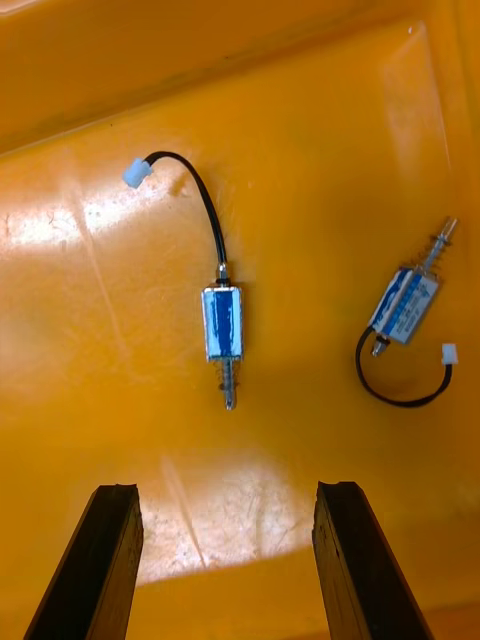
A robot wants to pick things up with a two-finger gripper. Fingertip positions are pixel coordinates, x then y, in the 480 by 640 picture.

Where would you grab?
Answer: [[409, 365], [478, 353]]

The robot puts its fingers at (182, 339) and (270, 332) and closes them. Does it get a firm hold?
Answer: Yes

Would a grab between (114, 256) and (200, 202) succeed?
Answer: No

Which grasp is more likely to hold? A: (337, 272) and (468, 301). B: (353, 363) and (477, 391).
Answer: A

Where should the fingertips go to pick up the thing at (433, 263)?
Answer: [[365, 270], [442, 312]]

